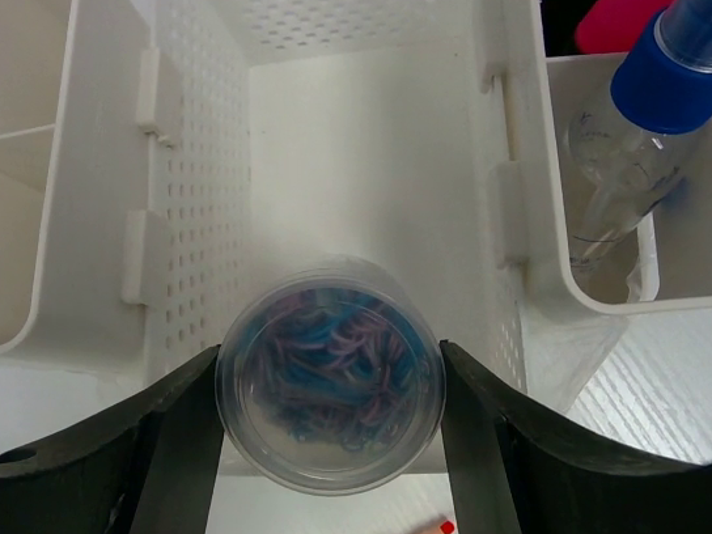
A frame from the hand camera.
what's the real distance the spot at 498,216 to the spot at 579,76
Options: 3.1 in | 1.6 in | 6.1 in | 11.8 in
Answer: 1.6 in
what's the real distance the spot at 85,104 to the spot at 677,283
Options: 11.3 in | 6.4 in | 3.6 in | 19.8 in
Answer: 6.4 in
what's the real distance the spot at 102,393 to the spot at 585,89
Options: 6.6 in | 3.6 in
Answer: 6.6 in
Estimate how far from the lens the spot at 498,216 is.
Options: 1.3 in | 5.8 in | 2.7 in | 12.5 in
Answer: 5.8 in
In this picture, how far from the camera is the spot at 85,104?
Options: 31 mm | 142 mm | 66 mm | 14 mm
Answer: 142 mm
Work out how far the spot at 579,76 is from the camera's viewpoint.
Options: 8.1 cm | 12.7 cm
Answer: 12.7 cm
